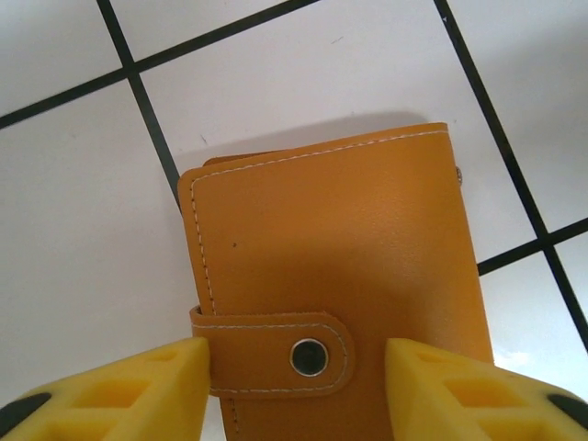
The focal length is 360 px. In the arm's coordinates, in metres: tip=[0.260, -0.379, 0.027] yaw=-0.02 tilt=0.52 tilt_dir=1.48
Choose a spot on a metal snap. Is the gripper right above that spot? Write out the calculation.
Metal snap: at (309, 356)
Where the gripper would land: (297, 354)
Gap right in the picture: about 0.003 m
Gap up in the picture: about 0.000 m
Picture right, in the arm's axes = (cos(yaw), sin(yaw)) = (cos(-0.02), sin(-0.02)) = (1.000, -0.020)
Picture up, in the arm's axes = (-sin(yaw), cos(yaw)) = (0.020, 1.000)
Move = gap right * picture right + gap up * picture up = 0.003 * (1.000, -0.020) + 0.000 * (0.020, 1.000) = (0.003, 0.000) m
New position = tip + move = (0.260, -0.379) + (0.003, 0.000) = (0.263, -0.379) m
Length of the move = sqrt(0.003^2 + 0.000^2) = 0.003 m
Lined up (within 0.02 m)? 0.003 < 0.02, so yes
